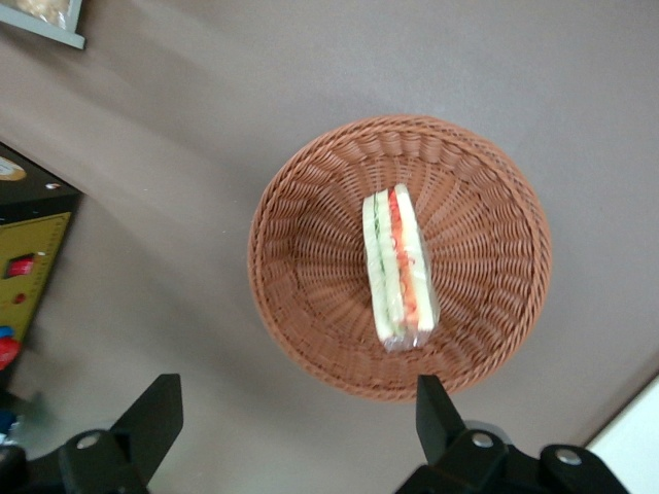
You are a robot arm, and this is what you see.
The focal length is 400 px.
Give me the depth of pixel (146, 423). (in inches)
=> I'd estimate 4.7 in.
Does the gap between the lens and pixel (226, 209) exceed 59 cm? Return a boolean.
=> false
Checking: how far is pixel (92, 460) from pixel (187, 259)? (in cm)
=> Close to 40.4 cm.
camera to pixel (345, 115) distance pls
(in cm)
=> Approximately 41.5 cm.
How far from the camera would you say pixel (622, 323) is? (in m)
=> Its depth is about 0.431 m.
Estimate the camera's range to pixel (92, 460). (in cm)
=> The depth is 9.6 cm.
